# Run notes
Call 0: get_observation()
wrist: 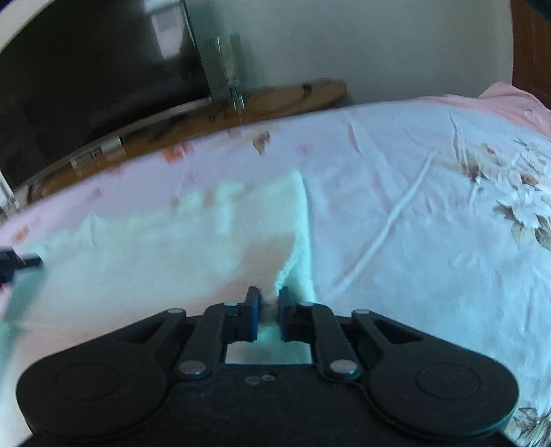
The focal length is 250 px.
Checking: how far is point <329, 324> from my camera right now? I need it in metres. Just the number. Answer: 0.081
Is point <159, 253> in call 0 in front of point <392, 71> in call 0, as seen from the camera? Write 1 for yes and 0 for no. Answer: 1
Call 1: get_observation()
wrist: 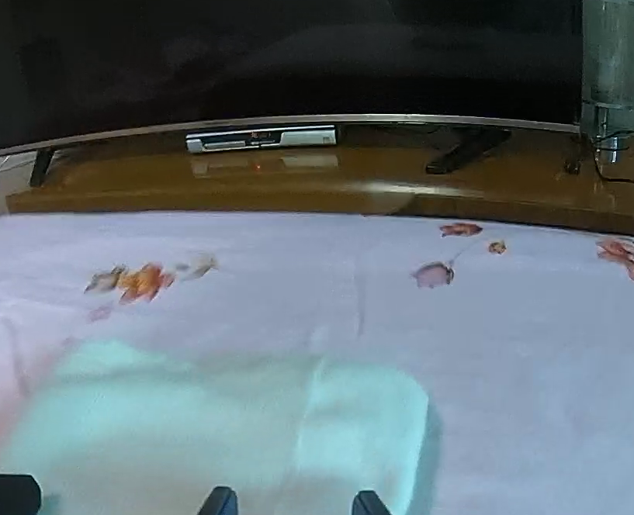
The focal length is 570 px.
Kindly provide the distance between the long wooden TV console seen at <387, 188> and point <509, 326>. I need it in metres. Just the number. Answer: 0.494
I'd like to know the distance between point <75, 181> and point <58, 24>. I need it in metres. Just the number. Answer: 0.327
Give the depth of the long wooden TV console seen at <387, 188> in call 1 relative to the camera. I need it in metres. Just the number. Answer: 0.827
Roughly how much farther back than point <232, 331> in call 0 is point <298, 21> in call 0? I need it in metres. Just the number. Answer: 0.688
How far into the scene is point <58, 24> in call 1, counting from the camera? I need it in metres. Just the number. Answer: 0.995
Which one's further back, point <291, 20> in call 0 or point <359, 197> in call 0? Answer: point <291, 20> in call 0
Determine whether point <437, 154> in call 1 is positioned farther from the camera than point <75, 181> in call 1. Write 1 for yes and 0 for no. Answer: 0
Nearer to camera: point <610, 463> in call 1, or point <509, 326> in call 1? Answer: point <610, 463> in call 1
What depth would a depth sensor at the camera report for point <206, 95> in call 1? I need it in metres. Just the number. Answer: 0.999
